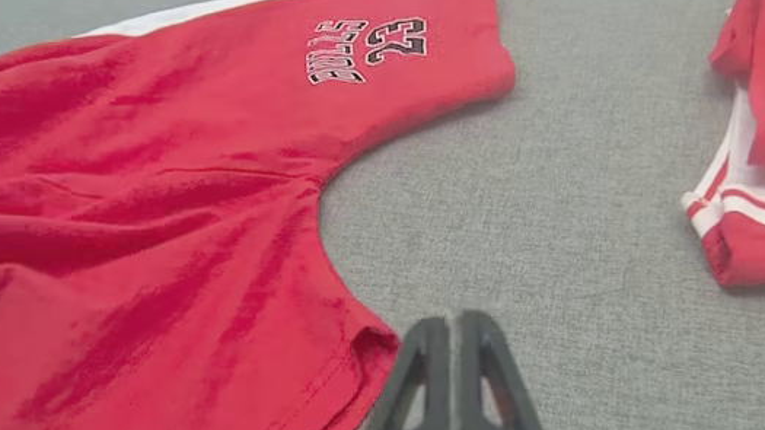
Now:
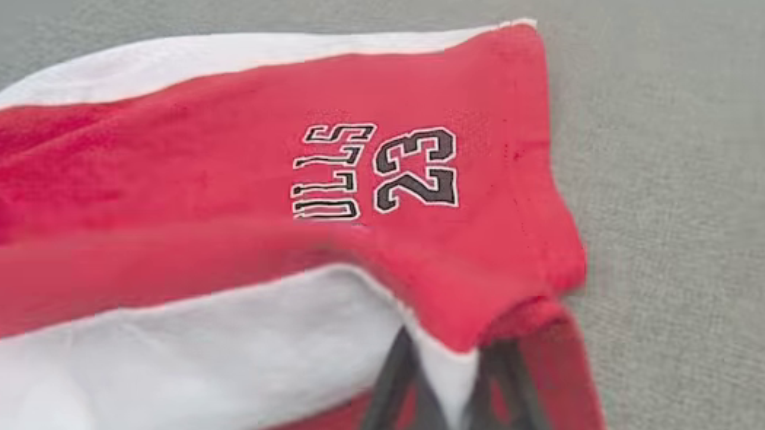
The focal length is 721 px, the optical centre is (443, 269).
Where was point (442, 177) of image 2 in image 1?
[416, 41]
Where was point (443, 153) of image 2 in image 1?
[417, 30]
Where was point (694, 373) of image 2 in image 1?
[624, 119]
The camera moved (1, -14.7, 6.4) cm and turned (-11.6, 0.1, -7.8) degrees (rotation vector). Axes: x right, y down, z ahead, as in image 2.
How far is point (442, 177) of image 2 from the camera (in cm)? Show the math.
Match in image 1: (416, 41)
Lens distortion: small
Without the rotation = (416, 41) rotated by (11.6, -0.1, 7.8) degrees = (457, -135)
Parallax in y = -135 - 177 = -312 px
Pixels from centre = -135 - 269 = -404 px
Depth = (focal length × move down - pixels from centre × move ahead) / parallax = (721 × (-14.7) - (-404) × 6.4) / (-312) = (-10598.7 - (-2585.6)) / (-312) = -8013.1 / (-312) = 25.7 cm
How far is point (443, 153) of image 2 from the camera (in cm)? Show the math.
Match in image 1: (417, 30)
Lens distortion: small
Without the rotation = (417, 30) rotated by (11.6, -0.1, 7.8) degrees = (460, -147)
Parallax in y = -147 - 153 = -300 px
Pixels from centre = -147 - 269 = -416 px
Depth = (focal length × move down - pixels from centre × move ahead) / parallax = (721 × (-14.7) - (-416) × 6.4) / (-300) = (-10598.7 - (-2662.4)) / (-300) = -7936.3 / (-300) = 26.5 cm
